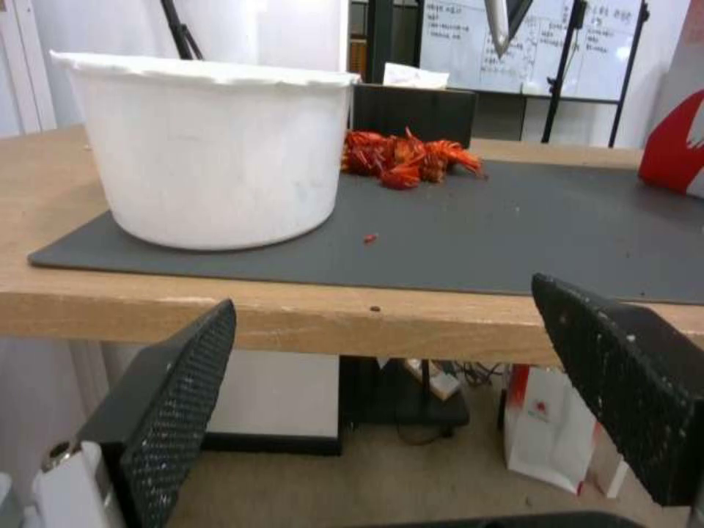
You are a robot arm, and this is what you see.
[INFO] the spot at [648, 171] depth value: 51.5 cm
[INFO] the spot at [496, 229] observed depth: 32.4 cm
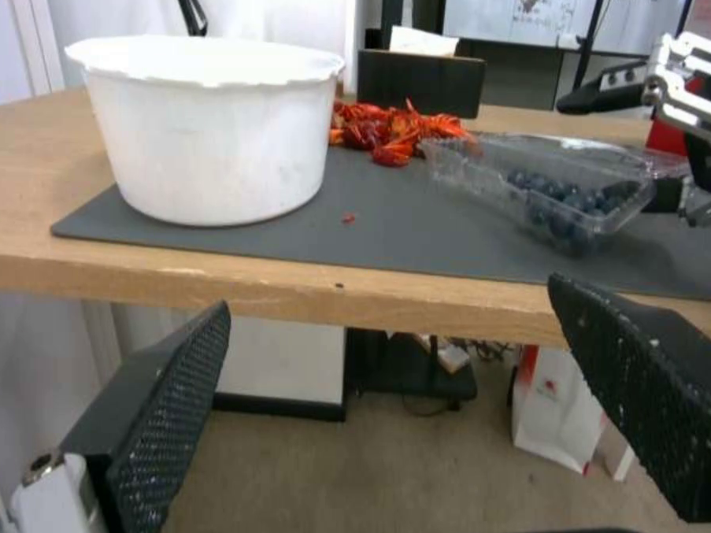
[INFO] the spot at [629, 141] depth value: 65.2 cm
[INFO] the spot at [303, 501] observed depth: 100.0 cm
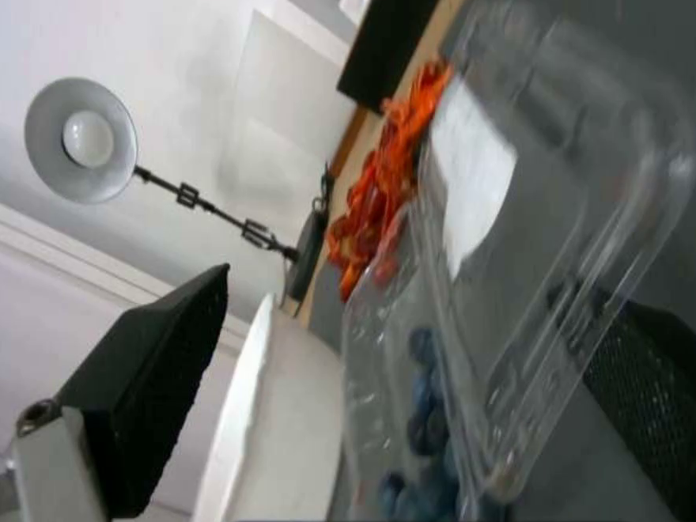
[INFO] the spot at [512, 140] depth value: 23.7 cm
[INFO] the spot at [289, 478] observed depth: 31.0 cm
